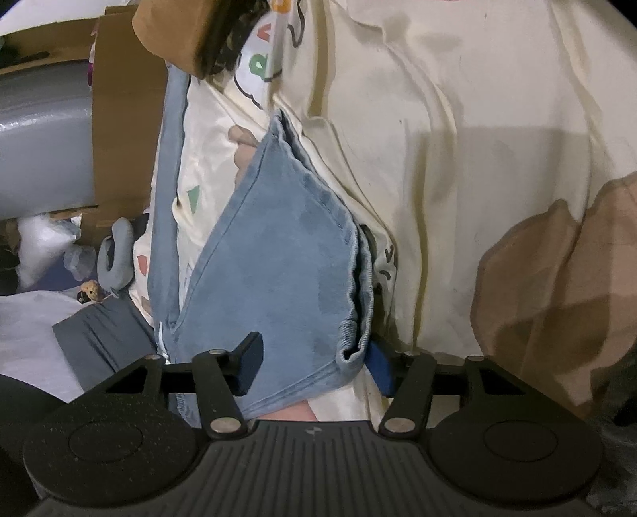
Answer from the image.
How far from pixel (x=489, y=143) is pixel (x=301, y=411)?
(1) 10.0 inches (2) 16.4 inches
1
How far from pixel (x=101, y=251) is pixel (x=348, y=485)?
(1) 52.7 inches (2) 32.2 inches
1
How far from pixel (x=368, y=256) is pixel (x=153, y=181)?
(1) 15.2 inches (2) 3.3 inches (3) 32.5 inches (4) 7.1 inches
3
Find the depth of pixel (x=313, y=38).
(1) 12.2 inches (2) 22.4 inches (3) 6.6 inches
3
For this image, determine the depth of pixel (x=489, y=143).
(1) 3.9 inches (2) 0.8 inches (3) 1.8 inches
1
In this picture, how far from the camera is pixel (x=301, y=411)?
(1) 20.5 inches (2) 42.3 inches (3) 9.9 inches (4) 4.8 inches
3
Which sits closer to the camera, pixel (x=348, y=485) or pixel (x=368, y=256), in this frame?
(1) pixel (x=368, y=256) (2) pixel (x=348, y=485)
2
